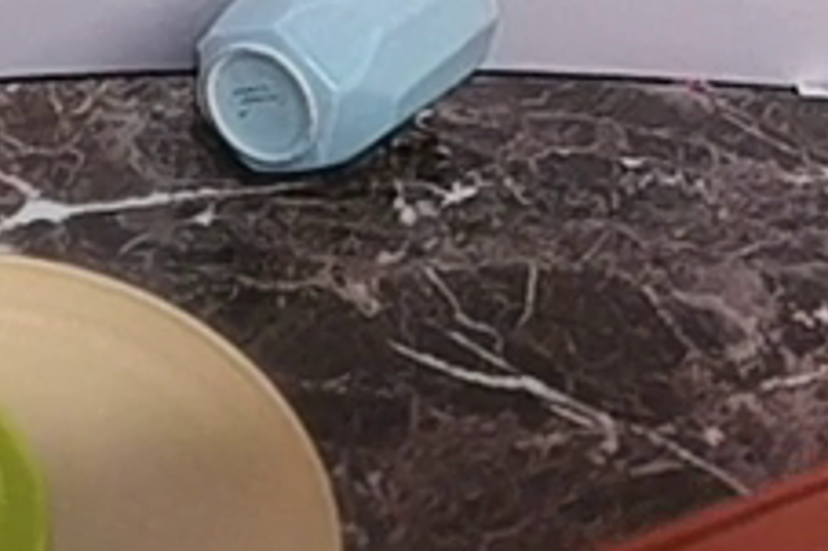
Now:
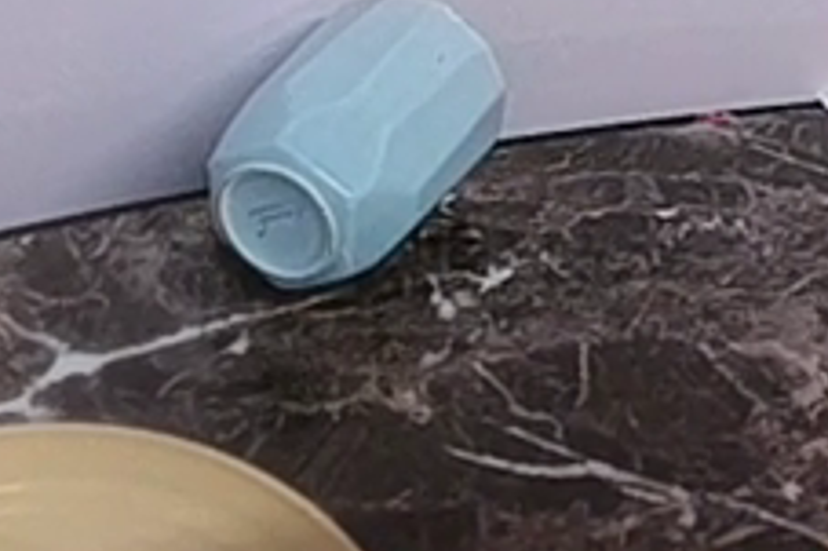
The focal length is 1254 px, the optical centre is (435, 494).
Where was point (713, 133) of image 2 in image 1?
[687, 96]
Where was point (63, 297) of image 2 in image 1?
[41, 147]
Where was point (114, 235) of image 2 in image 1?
[98, 97]
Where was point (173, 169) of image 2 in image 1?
[164, 44]
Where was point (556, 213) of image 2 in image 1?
[526, 144]
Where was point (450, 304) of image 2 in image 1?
[412, 211]
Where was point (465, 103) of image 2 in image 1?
[457, 23]
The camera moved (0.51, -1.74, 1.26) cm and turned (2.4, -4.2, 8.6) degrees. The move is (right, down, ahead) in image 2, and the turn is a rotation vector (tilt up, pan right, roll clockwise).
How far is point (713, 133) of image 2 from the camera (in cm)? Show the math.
Same point in image 1: (687, 96)
Lens distortion: too large to triangulate
Estimated depth: about 57.7 cm
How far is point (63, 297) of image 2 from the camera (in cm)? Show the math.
Same point in image 1: (41, 147)
Lens distortion: too large to triangulate
Estimated depth: about 44.0 cm
